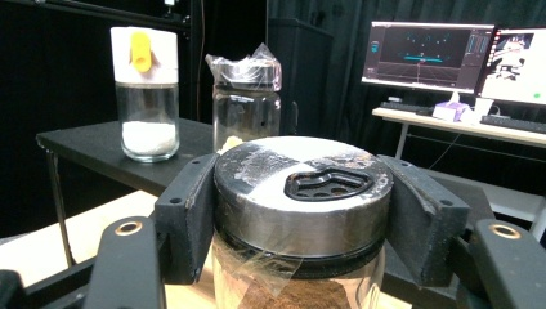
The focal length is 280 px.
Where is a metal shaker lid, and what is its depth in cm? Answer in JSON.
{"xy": [303, 187], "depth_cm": 7.7}
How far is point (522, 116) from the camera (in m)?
1.446
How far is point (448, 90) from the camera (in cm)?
154.1
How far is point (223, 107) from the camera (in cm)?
23.1
